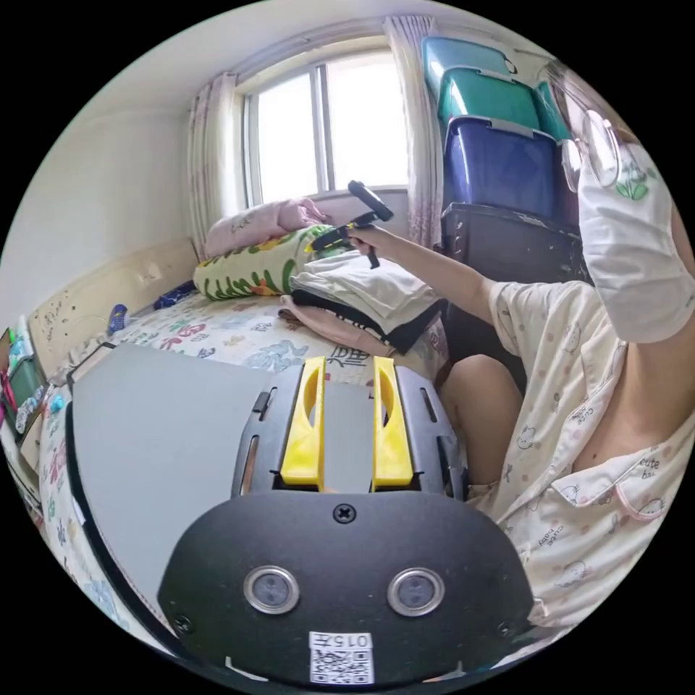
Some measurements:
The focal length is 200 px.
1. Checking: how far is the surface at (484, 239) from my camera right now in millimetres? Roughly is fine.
801 mm
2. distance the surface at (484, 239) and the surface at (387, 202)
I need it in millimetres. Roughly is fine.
1197 mm
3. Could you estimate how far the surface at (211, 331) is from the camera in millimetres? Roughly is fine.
1025 mm
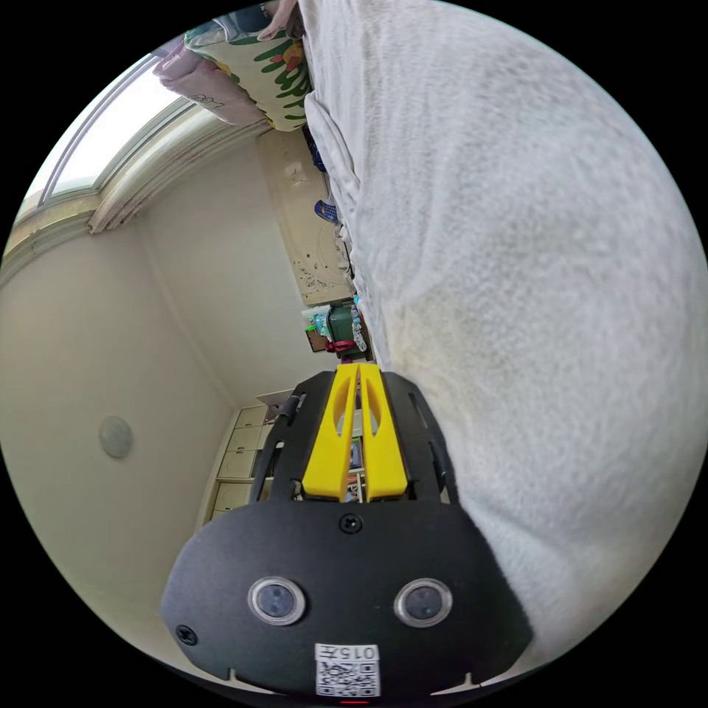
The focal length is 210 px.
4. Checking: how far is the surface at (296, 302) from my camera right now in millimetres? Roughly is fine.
3339 mm
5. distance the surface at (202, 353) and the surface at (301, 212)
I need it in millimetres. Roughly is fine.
3396 mm
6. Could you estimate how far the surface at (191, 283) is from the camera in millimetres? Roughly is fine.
2741 mm
